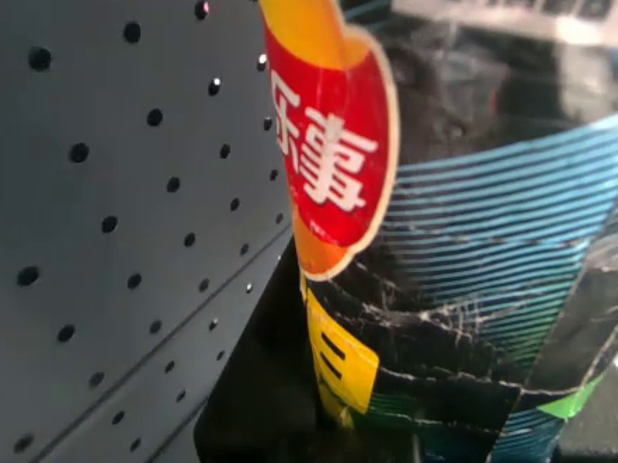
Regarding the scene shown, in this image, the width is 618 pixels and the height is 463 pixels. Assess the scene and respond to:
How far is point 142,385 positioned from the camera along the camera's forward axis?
181mm

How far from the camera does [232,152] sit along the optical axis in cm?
17.8

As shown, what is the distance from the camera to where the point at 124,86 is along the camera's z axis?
5.20 inches

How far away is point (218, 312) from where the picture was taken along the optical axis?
0.21 m

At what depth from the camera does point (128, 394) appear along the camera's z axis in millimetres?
177

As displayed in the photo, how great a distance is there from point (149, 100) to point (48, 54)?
30 millimetres

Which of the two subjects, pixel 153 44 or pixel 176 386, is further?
pixel 176 386

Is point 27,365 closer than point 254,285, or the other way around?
point 27,365

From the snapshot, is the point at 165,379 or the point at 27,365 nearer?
the point at 27,365

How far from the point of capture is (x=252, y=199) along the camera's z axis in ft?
0.65

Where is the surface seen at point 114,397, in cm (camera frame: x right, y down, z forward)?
(-6.9, 5.9, 17.1)

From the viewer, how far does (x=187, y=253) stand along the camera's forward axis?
0.18 m

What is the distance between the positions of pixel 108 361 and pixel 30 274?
0.05 m

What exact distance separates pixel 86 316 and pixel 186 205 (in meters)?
0.05

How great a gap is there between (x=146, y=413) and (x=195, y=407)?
0.03 m

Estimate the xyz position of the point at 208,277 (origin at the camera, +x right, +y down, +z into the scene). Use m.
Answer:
(-0.040, 0.018, 0.191)

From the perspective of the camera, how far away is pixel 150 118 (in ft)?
0.48

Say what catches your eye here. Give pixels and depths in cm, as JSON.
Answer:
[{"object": "pegboard", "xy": [56, 260], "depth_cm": 13.5}]
